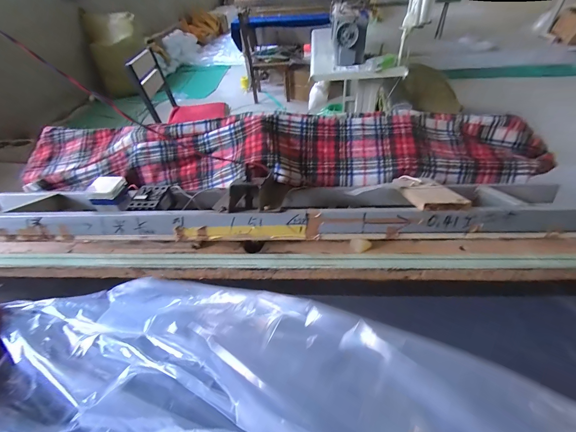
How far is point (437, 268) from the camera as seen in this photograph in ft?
1.539

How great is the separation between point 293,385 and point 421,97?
7.554ft

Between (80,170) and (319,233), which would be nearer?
(319,233)

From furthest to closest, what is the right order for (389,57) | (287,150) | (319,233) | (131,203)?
(389,57), (287,150), (131,203), (319,233)

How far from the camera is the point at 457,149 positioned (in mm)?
604

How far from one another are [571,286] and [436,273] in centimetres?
24.8

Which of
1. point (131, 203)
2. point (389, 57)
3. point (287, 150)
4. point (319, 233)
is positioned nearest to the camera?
point (319, 233)

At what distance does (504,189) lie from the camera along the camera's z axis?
1.786ft

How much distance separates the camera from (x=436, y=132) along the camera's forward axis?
62.5cm

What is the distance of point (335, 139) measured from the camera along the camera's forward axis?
2.053 ft

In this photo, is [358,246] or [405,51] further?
[405,51]

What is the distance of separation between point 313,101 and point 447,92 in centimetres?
109.0

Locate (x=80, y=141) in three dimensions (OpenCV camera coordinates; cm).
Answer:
(-56.4, -20.4, 70.6)

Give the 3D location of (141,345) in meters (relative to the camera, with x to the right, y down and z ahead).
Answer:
(-0.225, 0.199, 0.398)

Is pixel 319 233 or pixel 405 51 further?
pixel 405 51

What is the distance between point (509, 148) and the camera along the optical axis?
2.152 ft

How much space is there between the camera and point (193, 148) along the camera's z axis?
0.640 m

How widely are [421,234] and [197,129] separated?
1.810 ft

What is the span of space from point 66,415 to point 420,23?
1.996 metres

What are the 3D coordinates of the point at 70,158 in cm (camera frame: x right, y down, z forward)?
(-57.5, -15.3, 68.6)

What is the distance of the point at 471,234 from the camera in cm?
42.8

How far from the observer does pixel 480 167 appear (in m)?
0.581

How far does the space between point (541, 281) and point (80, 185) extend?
1034 millimetres
